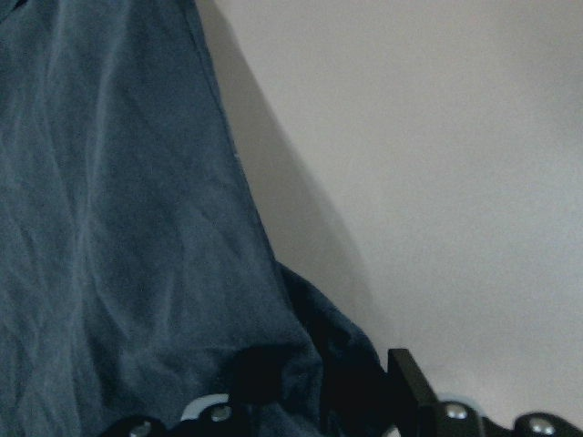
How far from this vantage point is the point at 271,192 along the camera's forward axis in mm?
171

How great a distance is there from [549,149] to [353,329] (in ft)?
0.321

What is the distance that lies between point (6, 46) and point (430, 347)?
26.1cm

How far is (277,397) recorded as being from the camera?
137 millimetres

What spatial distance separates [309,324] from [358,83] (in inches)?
3.93

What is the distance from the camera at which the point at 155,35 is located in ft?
0.627

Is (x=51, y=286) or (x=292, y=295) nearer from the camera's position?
(x=292, y=295)

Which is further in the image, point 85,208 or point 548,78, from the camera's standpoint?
point 85,208

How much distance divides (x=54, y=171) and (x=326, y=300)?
148mm

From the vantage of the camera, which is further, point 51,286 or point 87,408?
point 51,286

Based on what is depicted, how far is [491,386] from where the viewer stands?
14.1 cm

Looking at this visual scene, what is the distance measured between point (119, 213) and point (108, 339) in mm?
50

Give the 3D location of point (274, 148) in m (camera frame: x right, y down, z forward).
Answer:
(-0.007, -0.028, 0.175)

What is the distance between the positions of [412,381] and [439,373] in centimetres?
3.0

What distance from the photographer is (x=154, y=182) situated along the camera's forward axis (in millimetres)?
175

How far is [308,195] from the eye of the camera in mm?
168

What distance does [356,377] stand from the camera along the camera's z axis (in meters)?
0.143

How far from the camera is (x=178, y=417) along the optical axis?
15.6cm

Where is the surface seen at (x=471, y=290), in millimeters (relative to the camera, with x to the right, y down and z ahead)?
(63, 26, 149)

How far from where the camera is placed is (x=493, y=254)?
15.0 cm

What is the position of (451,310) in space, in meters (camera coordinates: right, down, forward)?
(0.056, 0.033, 0.148)
